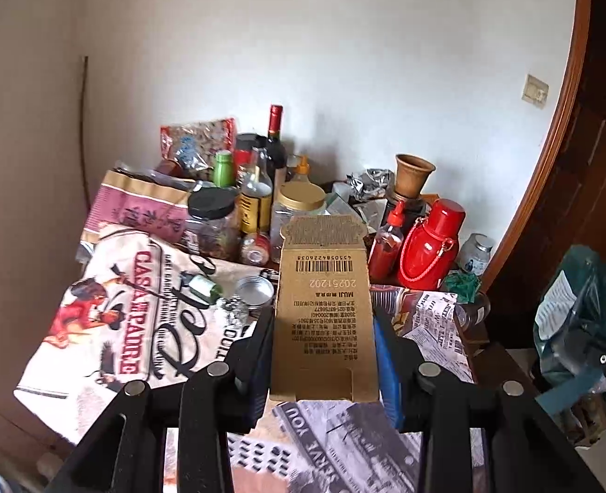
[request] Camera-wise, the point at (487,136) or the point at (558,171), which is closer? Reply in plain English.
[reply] The point at (487,136) is the nearer one.
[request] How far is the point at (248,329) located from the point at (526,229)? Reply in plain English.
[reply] About 1.836 m apart.
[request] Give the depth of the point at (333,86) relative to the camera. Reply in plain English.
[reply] Roughly 0.650 m.
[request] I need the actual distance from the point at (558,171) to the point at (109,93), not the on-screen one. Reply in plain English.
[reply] Just about 2.187 m.
